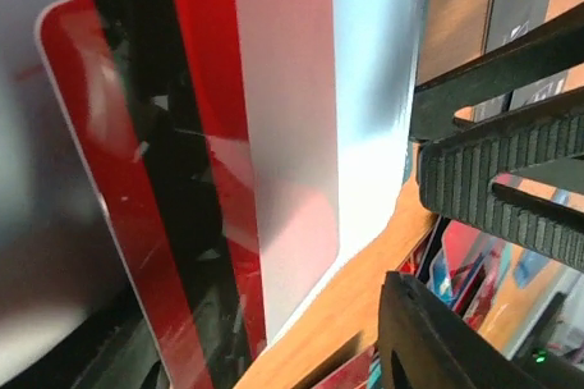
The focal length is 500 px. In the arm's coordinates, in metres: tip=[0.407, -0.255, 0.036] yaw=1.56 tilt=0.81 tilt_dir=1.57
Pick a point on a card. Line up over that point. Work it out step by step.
Card: pixel (191, 67)
Where the gripper would land: (247, 277)
Error right in the image ≈ -0.007 m
Error up in the image ≈ 0.046 m
Image right, in the arm's axes = (cos(yaw), sin(yaw)) = (cos(1.56), sin(1.56)) = (0.011, 1.000)
Image up, in the arm's axes = (-sin(yaw), cos(yaw)) = (-1.000, 0.011)
Move = error right · image right + error up · image up = -0.007 · (0.011, 1.000) + 0.046 · (-1.000, 0.011) = (-0.046, -0.006) m
Target = tip + move = (0.407, -0.255) + (-0.046, -0.006) = (0.361, -0.261) m
Length of the move = √((-0.046)² + (-0.006)²) = 0.046 m
Lined up before moving (within 0.02 m)? 0.046 ≥ 0.02, so no
